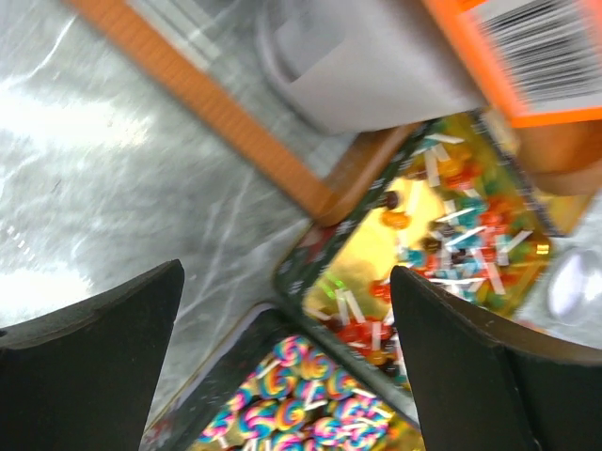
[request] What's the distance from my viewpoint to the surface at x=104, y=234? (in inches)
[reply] 8 in
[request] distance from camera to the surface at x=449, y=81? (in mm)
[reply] 129 mm
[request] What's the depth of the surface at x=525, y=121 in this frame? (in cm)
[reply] 10 cm
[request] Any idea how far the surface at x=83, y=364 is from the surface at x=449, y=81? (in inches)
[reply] 5 in
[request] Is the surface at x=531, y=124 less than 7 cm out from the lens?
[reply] No
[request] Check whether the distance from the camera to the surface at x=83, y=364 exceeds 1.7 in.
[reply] Yes
